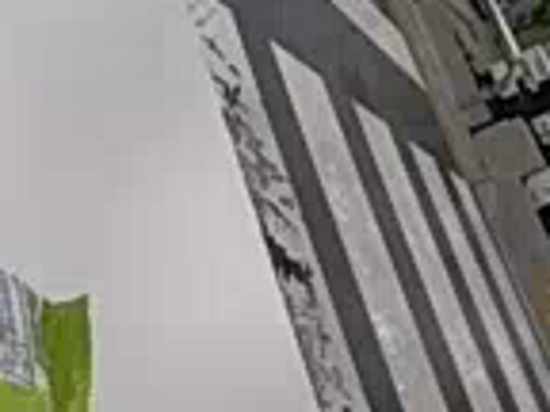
| which nearer the point at (517, 299) vs the point at (548, 219) | The point at (517, 299) |
| closest to lens, the point at (66, 211) or the point at (311, 1) | The point at (66, 211) |
| depth to the point at (357, 185) | 3.72 meters |
| distance camera to the point at (276, 188) | 2.83 meters |
| the point at (517, 299) / the point at (66, 211) distance | 6.11 meters |
| distance camera to the point at (467, 226) | 5.65 meters |
